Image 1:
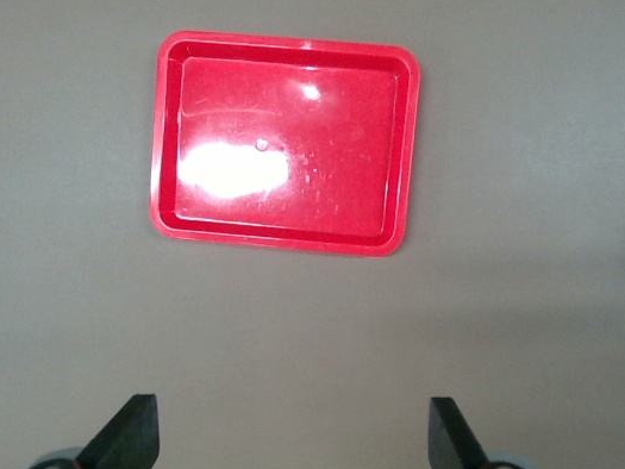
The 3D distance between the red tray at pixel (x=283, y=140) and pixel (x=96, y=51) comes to 27.6 cm.
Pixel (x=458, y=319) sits 62.4 cm from the camera.
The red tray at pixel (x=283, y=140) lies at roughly 61.9 cm from the camera.
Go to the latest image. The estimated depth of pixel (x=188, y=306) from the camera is 64.2 cm.
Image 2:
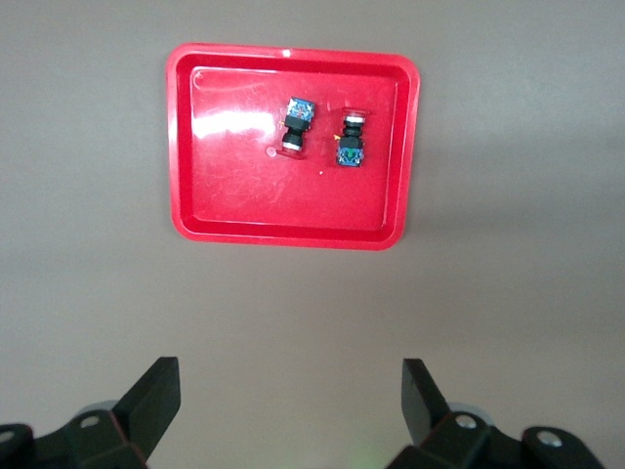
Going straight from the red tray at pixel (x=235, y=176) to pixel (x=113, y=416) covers 46.9 cm.
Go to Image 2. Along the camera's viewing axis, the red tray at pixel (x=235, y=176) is 55.2 cm out.
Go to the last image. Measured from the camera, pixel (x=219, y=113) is 52.8 cm away.
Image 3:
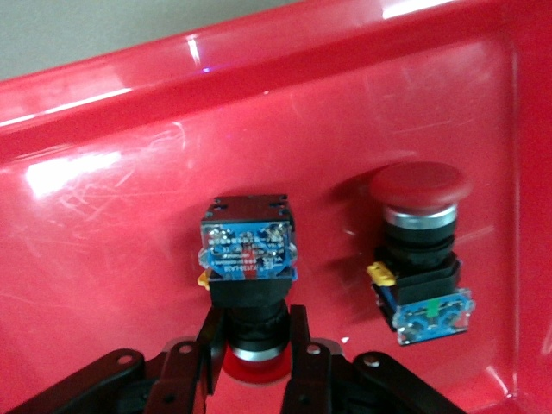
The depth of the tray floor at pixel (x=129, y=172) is 14.1 cm.
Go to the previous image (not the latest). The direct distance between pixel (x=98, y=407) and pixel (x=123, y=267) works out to 26.9 cm.
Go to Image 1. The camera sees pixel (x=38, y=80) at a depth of 63.2 cm.
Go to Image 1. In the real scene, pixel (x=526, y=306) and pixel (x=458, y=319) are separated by 9.5 cm, point to point.
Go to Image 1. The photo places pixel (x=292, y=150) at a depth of 61.9 cm.
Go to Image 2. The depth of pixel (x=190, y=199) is 55.4 cm.
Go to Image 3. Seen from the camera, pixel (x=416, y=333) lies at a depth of 15.1 cm.
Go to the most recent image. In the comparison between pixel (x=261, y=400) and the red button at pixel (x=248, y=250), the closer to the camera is the red button at pixel (x=248, y=250).
